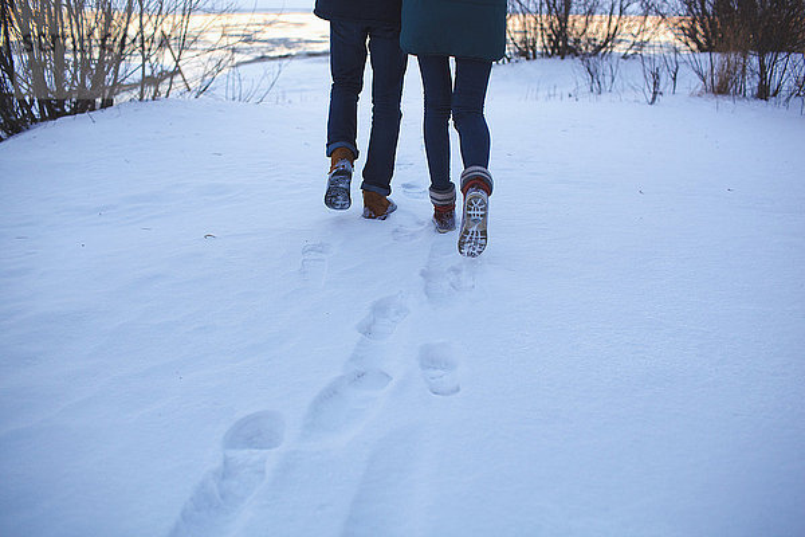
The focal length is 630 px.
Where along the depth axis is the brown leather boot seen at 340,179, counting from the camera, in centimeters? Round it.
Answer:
The depth is 231 cm.
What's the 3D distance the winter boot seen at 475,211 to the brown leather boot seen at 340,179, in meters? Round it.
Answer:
0.56 m
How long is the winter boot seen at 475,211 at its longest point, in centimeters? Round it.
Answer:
About 30 cm, I think.
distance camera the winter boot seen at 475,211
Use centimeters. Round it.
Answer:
Its depth is about 205 cm.
